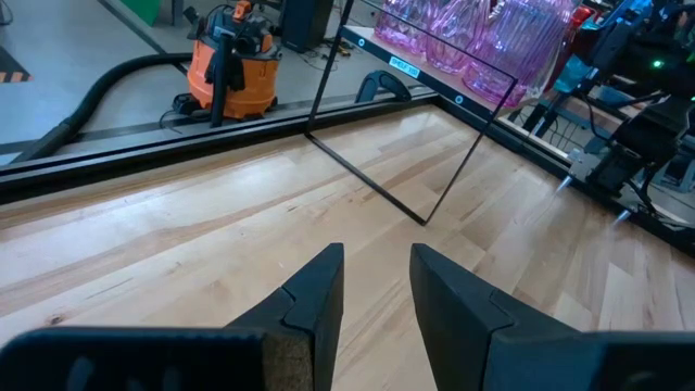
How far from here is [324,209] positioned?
369mm

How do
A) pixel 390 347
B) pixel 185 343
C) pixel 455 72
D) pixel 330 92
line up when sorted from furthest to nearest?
pixel 330 92 → pixel 455 72 → pixel 390 347 → pixel 185 343

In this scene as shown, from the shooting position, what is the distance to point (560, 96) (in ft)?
5.054

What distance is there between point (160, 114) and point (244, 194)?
6.115 feet

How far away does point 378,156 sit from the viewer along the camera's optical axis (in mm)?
500

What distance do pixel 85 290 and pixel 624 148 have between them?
767 mm

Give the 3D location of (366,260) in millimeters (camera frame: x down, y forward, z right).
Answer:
(58, 332, 16)

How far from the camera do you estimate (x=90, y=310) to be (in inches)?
8.56

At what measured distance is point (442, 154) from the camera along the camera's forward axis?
0.578m

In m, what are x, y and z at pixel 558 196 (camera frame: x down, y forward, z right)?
(-0.005, 0.608, 0.363)

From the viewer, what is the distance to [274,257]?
298 mm

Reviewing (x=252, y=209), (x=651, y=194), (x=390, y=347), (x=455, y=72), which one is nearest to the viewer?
(x=390, y=347)

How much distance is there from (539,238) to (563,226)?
8.5 cm

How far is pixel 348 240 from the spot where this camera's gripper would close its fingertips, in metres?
0.237

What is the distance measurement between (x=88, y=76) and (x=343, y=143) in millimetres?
2154

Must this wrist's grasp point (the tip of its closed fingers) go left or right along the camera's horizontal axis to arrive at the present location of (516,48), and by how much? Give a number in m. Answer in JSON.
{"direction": "right", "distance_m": 0.147}

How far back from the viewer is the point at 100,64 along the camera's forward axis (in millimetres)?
2102

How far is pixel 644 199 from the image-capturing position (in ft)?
2.045

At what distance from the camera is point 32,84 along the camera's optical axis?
1743mm

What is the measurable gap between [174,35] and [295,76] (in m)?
1.007

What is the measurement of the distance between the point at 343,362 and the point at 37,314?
0.191 metres

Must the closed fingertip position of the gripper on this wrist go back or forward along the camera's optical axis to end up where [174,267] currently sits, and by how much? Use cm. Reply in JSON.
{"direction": "forward", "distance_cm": 15.0}

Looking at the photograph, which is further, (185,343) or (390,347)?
(390,347)

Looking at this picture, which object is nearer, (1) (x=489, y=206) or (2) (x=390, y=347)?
(2) (x=390, y=347)

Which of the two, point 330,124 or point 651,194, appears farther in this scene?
point 651,194

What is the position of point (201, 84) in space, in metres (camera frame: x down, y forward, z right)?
(-0.619, 1.889, -0.801)

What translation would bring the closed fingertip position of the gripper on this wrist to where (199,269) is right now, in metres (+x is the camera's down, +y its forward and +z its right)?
(0.035, 0.155, -0.124)
